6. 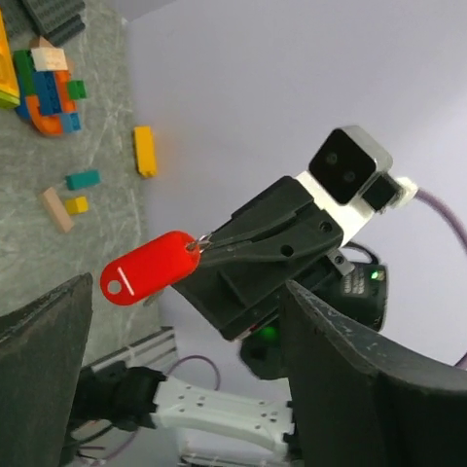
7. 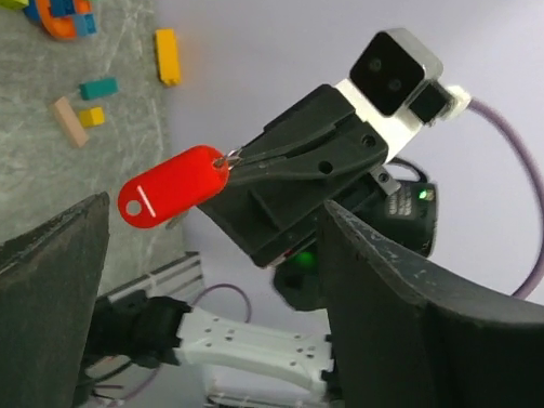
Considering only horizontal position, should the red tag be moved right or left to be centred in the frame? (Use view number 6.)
right

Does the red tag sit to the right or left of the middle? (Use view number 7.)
left

